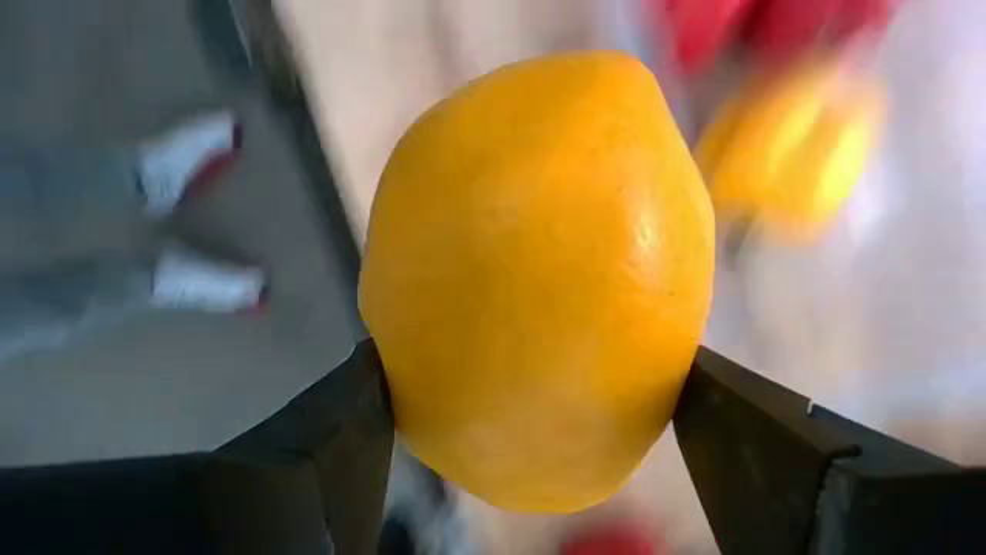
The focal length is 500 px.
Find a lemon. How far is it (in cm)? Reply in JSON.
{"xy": [538, 278], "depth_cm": 7.4}
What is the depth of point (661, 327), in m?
0.08
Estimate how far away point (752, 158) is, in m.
0.23
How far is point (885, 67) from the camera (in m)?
0.29
